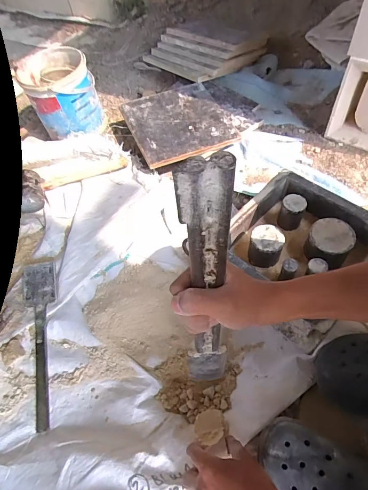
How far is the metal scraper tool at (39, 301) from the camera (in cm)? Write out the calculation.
Edge pixels: (39, 263), (39, 432)
Physical span across the view ≈ 32.5 cm
Span in the image = 432 - 263 = 169 px
Focal length ≈ 320 px
Depth = focal length × physical span / span in the image = 320 × 32.5 / 169 = 61.5 cm
